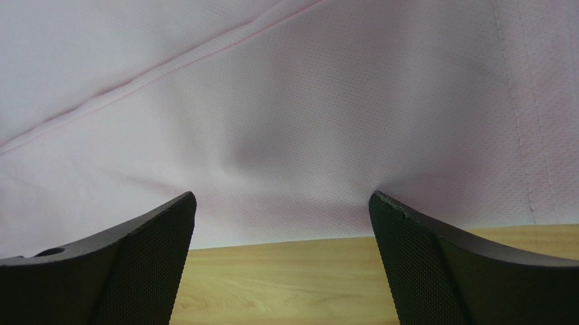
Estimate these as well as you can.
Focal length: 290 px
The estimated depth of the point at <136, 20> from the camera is 14.5 centimetres.
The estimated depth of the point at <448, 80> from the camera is 11.6 centimetres.
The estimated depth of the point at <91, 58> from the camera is 16.4 centimetres.
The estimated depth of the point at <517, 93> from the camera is 11.1 centimetres.
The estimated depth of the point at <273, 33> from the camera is 12.7 centimetres.
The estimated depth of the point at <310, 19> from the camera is 12.1 centimetres.
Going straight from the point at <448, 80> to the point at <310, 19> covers 6.1 centimetres.
